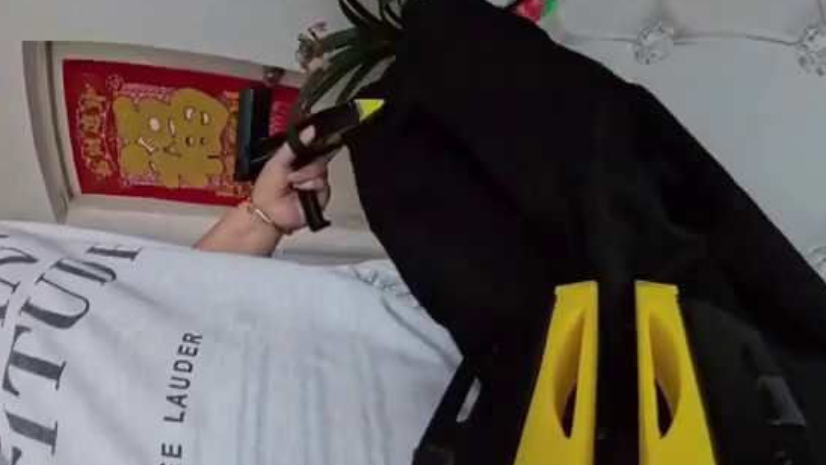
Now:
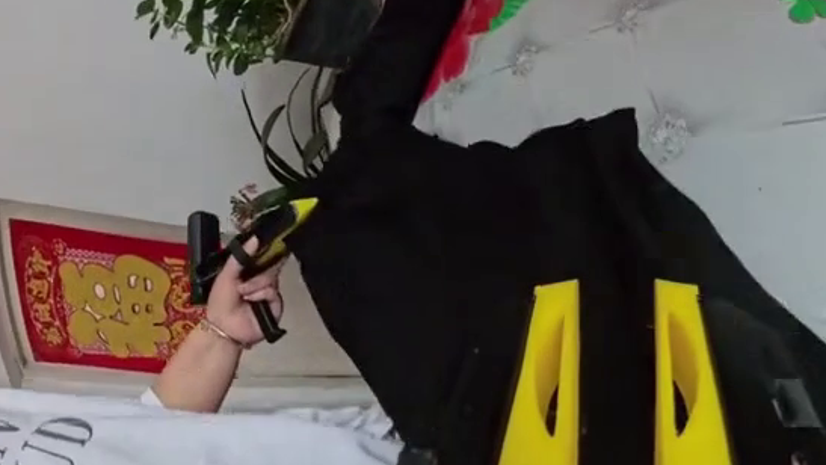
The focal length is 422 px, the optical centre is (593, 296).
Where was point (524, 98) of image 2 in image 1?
out of view
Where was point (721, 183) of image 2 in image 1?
out of view
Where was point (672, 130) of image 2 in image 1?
out of view
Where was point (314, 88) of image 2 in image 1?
out of view
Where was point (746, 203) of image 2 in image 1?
out of view
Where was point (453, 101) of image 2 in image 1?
out of view
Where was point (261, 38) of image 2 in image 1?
out of view
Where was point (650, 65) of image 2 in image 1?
out of view
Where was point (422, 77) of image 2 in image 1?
out of view
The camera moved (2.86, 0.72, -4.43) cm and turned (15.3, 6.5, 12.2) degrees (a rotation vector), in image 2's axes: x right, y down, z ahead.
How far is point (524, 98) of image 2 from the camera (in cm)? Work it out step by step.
Match in image 1: out of view, so can't triangulate
Depth by eye ≈ 39.1 cm
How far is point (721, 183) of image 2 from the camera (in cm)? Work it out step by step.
Match in image 1: out of view, so can't triangulate
Depth by eye ≈ 26.7 cm
